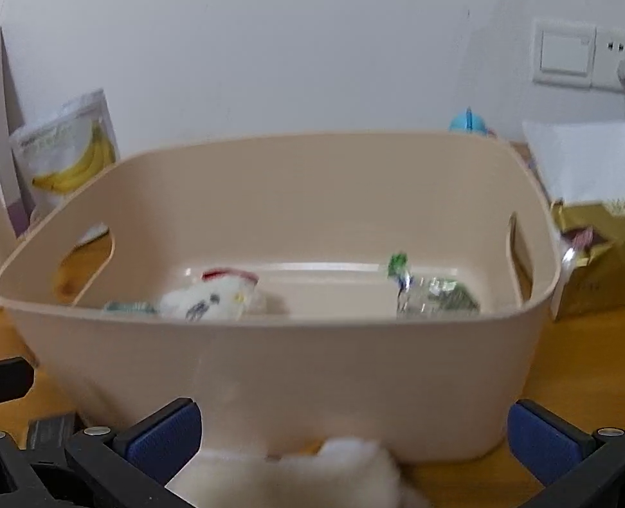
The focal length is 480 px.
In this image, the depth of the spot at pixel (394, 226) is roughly 36.3cm.
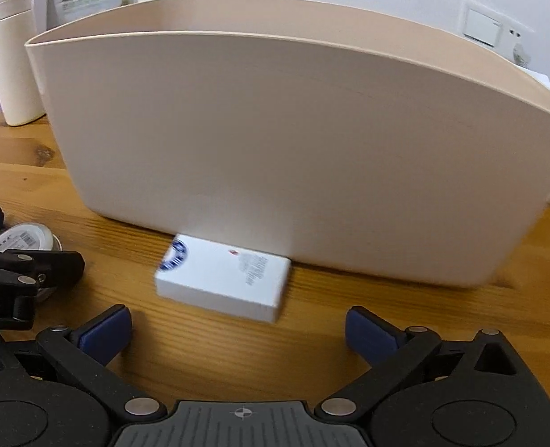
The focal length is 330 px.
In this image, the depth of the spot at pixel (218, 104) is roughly 11.0cm.
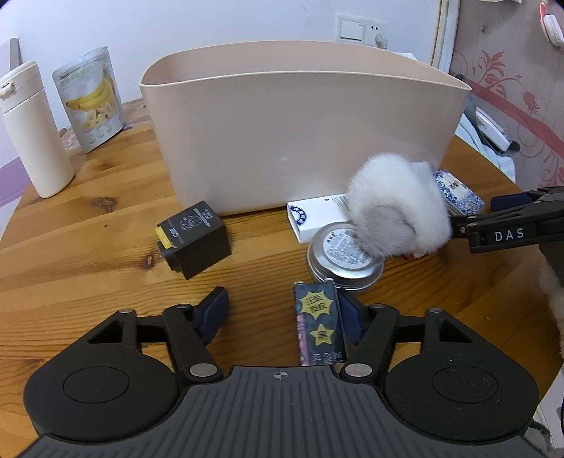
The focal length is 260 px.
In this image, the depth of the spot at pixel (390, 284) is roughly 17.2cm.
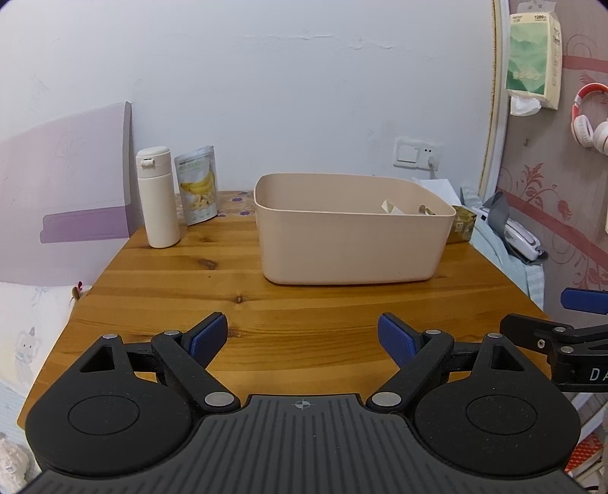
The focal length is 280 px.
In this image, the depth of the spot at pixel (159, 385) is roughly 6.1cm.
